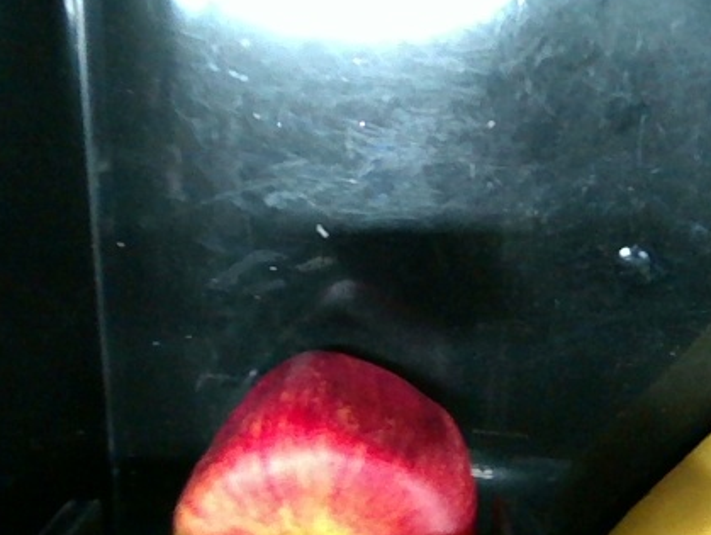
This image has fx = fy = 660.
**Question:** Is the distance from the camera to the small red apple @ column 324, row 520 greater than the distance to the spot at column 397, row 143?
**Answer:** no

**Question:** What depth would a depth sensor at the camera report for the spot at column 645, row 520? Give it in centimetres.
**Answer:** 17.8

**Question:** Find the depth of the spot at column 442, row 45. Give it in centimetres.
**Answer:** 16.8

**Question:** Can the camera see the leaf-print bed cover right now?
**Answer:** no

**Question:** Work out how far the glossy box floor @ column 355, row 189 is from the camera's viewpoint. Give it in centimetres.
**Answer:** 17.8

